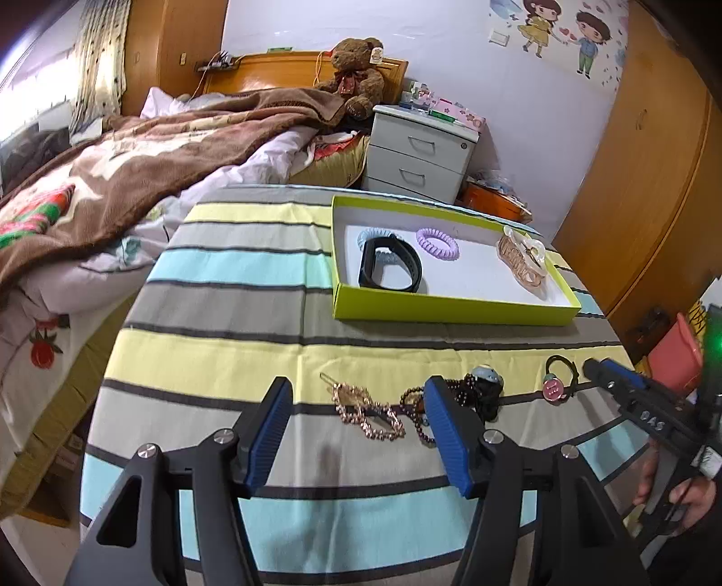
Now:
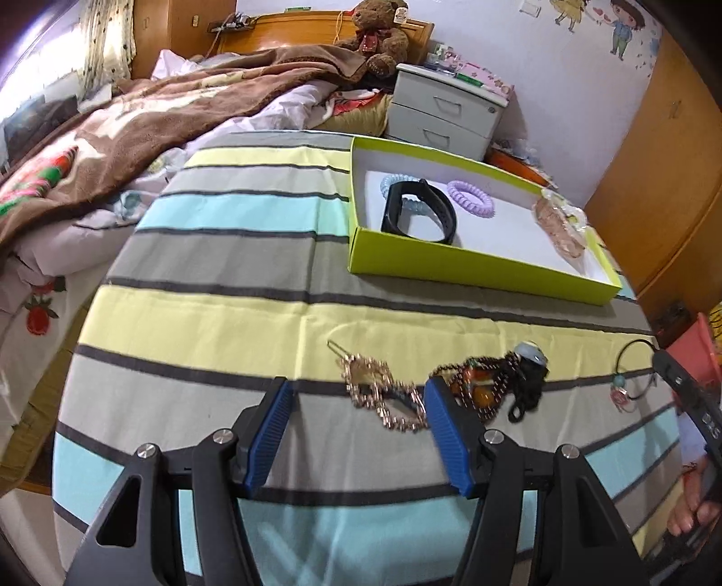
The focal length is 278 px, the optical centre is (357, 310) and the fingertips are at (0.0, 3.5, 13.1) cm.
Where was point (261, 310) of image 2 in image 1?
[266, 351]
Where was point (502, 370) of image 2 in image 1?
[462, 389]
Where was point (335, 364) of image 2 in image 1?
[326, 391]
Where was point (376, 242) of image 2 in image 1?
[354, 294]
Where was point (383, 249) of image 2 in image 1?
[360, 299]
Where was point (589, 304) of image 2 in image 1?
[550, 326]
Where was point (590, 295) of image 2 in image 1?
[549, 319]
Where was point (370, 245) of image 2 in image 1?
[349, 297]
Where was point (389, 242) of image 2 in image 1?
[364, 294]
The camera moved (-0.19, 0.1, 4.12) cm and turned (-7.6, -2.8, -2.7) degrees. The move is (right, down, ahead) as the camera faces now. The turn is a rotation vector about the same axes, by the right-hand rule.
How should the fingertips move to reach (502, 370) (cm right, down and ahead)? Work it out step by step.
In image 1: (462, 389)
Lens distortion: too large to triangulate
Depth ≈ 13.7 cm
Right of the camera ≈ 8.1 cm
Down from the camera ≈ 3.4 cm
From the fingertips = (right, down, depth) - fingertips = (8.1, 3.4, 13.7) - (0.0, 3.5, 13.1) = (8.1, -0.1, 0.6) cm
Between the fingers? no
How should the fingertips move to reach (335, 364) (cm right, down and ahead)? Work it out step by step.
In image 1: (326, 391)
Lens distortion: too large to triangulate
Depth ≈ 13.4 cm
Right of the camera = (x - centre x) · depth / focal length = (335 - 357) · 13.4 / 278 = -1.1 cm
Down from the camera = (y - centre y) · depth / focal length = (364 - 310) · 13.4 / 278 = 2.6 cm
From the fingertips = (right, down, depth) - fingertips = (-1.1, 2.6, 13.4) - (0.0, 3.5, 13.1) = (-1.1, -0.9, 0.3) cm
Between the fingers? maybe
